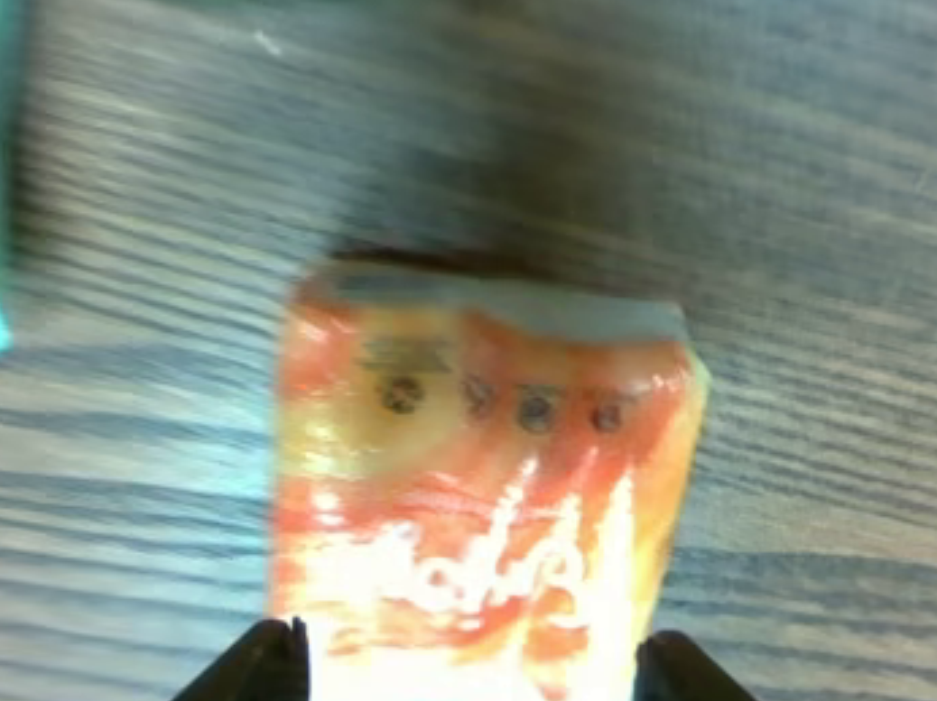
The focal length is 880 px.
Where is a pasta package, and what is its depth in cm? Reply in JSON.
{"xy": [494, 401], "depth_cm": 10.4}
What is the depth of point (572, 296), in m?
0.121
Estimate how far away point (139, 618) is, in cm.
15.1
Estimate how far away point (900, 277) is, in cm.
11.9
